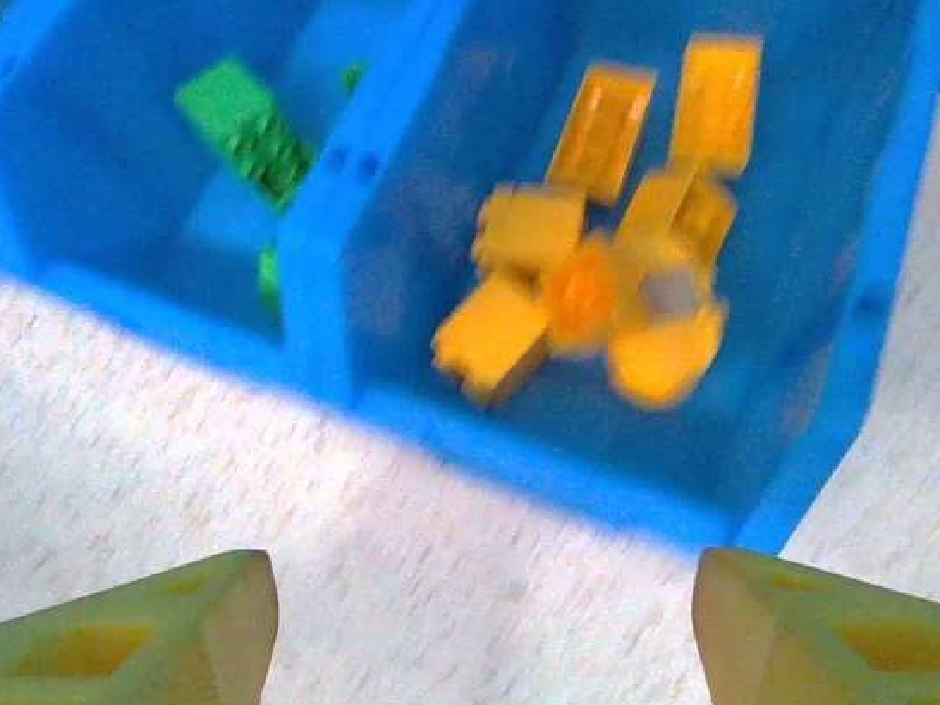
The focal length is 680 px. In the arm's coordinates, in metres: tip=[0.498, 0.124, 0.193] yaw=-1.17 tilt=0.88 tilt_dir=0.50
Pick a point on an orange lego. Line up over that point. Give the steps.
Orange lego: at (602, 133)
Going straight down, the gripper lands at: (540, 612)
Error right in the picture ≈ 0.038 m
Error up in the picture ≈ 0.196 m
Picture right, in the arm's axes = (cos(yaw), sin(yaw)) = (cos(-1.17), sin(-1.17)) = (0.390, -0.921)
Picture up, in the arm's axes = (-sin(yaw), cos(yaw)) = (0.921, 0.390)
Move = error right × picture right + error up × picture up = 0.038 × (0.390, -0.921) + 0.196 × (0.921, 0.390) = (0.195, 0.041) m
Target = tip + move = (0.498, 0.124) + (0.195, 0.041) = (0.693, 0.165) m
Distance to move = √(0.195² + 0.041²) = 0.199 m
Already lined up (within 0.02 m)? 0.199 ≥ 0.02, so no
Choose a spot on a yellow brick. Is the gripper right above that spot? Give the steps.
Yellow brick: at (492, 343)
Going straight down, the gripper lands at: (540, 612)
Error right in the picture ≈ -0.012 m
Error up in the picture ≈ 0.095 m
Picture right, in the arm's axes = (cos(yaw), sin(yaw)) = (cos(-1.17), sin(-1.17)) = (0.390, -0.921)
Picture up, in the arm's axes = (-sin(yaw), cos(yaw)) = (0.921, 0.390)
Move = error right × picture right + error up × picture up = -0.012 × (0.390, -0.921) + 0.095 × (0.921, 0.390) = (0.083, 0.048) m
Target = tip + move = (0.498, 0.124) + (0.083, 0.048) = (0.581, 0.172) m
Distance to move = √(0.083² + 0.048²) = 0.096 m
Lined up (within 0.02 m)? 0.096 ≥ 0.02, so no
